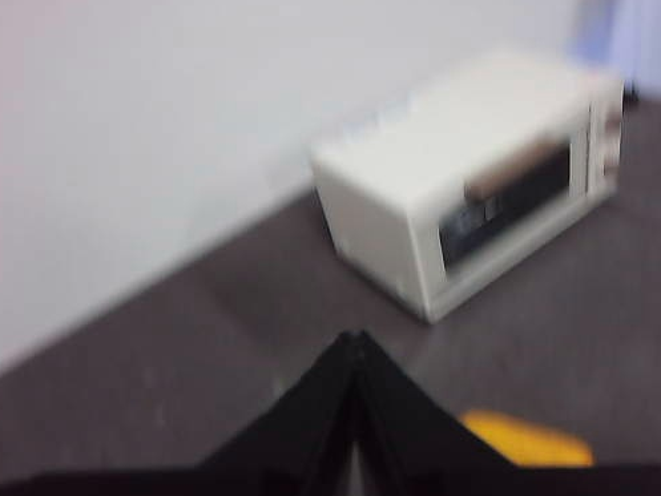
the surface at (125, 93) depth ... 81 centimetres
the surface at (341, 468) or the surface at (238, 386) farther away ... The surface at (238, 386)
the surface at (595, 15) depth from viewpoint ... 134 centimetres
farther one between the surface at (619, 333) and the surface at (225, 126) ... The surface at (225, 126)
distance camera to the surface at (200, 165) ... 92 centimetres
